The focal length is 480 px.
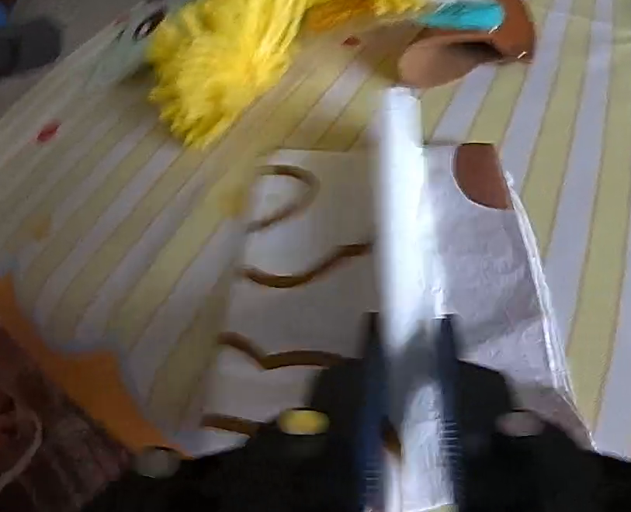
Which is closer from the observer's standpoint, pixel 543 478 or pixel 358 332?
pixel 543 478

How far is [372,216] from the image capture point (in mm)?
161

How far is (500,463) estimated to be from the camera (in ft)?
0.234

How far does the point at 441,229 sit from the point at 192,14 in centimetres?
12.2

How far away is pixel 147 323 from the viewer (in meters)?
0.150

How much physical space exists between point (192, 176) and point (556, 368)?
148 mm

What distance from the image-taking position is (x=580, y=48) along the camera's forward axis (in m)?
0.202

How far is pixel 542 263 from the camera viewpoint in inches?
5.45

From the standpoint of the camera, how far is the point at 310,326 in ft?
0.462

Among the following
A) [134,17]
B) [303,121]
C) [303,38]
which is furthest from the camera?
[134,17]

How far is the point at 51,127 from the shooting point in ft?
0.763

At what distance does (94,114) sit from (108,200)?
73 millimetres

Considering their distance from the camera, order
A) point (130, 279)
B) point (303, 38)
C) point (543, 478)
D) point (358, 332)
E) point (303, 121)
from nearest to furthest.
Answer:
point (543, 478) < point (358, 332) < point (130, 279) < point (303, 121) < point (303, 38)

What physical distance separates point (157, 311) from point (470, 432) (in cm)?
11.0

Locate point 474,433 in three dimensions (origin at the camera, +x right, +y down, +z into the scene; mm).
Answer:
(26, 31, 76)

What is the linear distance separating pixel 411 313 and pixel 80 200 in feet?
0.494

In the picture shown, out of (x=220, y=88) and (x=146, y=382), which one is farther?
(x=220, y=88)

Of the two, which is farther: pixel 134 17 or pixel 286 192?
pixel 134 17

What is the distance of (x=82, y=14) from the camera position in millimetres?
1462

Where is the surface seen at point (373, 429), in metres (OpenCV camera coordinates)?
(0.009, 0.030, 0.080)

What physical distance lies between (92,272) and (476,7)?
0.197 m

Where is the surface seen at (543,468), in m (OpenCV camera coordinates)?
(0.034, 0.034, 0.064)

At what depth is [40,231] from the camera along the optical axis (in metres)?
0.185
